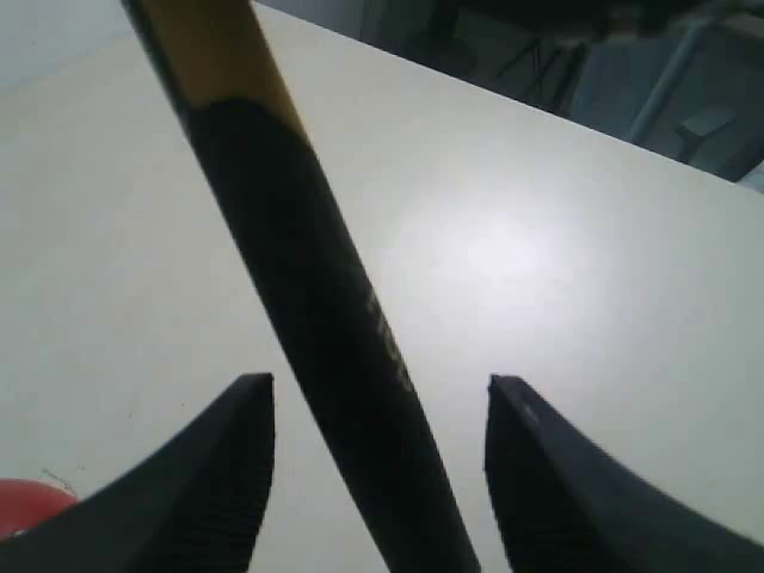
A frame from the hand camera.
[INFO] the black sleeve offset from fingertips: Left: 0.010 m, up: 0.034 m, back: 0.022 m
